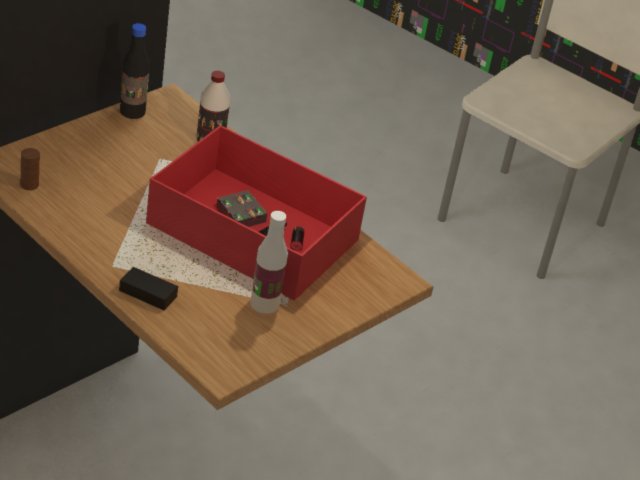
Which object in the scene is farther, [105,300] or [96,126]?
[96,126]

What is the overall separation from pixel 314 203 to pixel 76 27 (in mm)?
674

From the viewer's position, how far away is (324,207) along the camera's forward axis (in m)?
3.446

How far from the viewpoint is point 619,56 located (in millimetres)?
4866

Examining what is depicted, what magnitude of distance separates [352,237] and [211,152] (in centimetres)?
37.7

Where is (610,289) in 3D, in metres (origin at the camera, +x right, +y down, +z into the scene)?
(0.904, 0.154, 4.943)

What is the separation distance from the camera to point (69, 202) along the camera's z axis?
3.409 meters

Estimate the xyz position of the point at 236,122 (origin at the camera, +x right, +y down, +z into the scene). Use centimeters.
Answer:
(-28.2, -39.7, 535.9)

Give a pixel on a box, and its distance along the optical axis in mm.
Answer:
(148, 288), 3185 mm

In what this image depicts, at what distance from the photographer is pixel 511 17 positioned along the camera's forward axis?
5647 mm

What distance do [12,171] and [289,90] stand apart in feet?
7.200

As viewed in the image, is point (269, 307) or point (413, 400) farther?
point (413, 400)

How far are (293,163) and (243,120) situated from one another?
1.967m

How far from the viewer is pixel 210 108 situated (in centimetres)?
354.3

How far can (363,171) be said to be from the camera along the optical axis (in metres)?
5.243

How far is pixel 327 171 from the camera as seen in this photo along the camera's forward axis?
5.215 m

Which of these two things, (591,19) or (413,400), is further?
(591,19)

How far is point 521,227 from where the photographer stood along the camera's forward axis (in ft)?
16.819
